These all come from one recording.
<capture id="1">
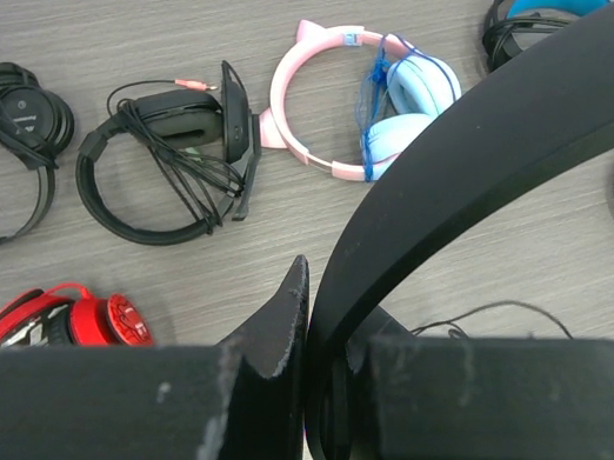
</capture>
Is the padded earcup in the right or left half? right
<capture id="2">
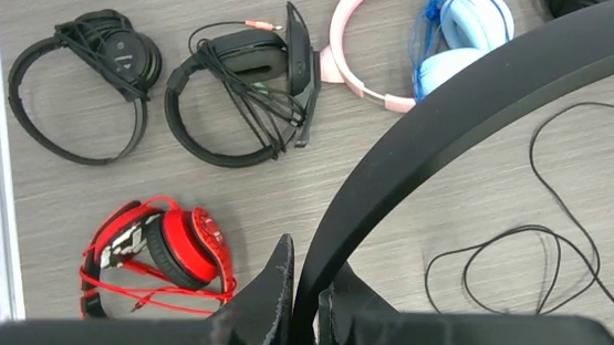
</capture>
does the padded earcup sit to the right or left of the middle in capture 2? right
